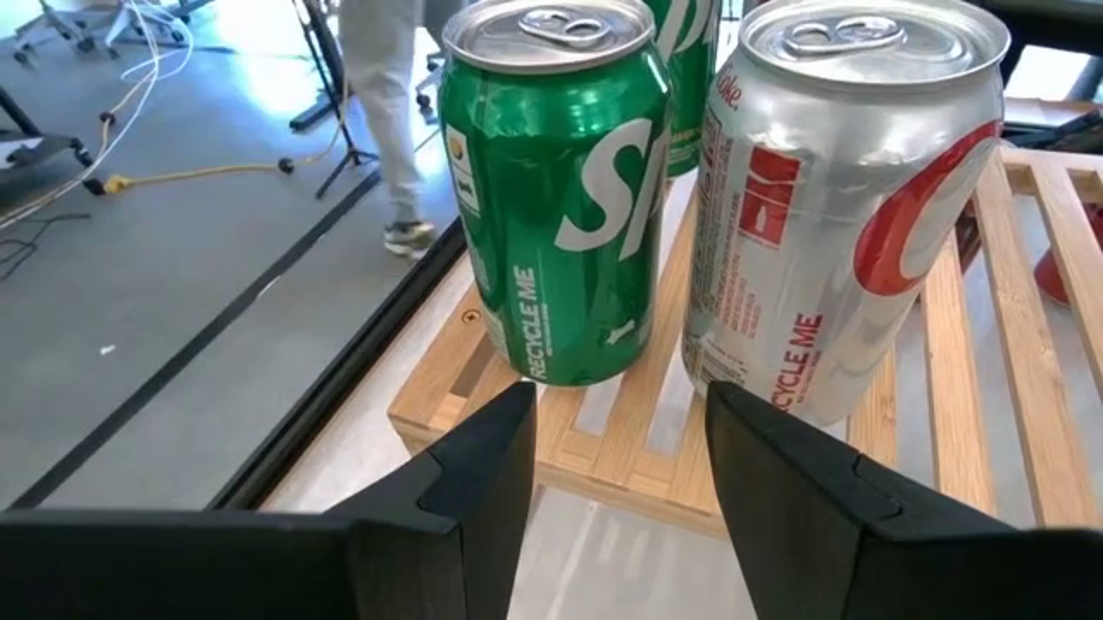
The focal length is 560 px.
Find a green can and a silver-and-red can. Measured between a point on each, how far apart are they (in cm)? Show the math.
Green can: at (554, 102), depth ~ 13.1 cm
Silver-and-red can: at (855, 111), depth ~ 11.2 cm
Offset in the image plane ~ 6.2 cm
Depth offset = 13.1 - 11.2 = 1.9 cm
Distance = sqrt(offset in the image plane**2 + depth offset**2) = sqrt(6.2**2 + 1.9**2) = 6.5 cm
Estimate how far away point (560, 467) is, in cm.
19.4
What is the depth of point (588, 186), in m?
0.142
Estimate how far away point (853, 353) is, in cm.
15.9
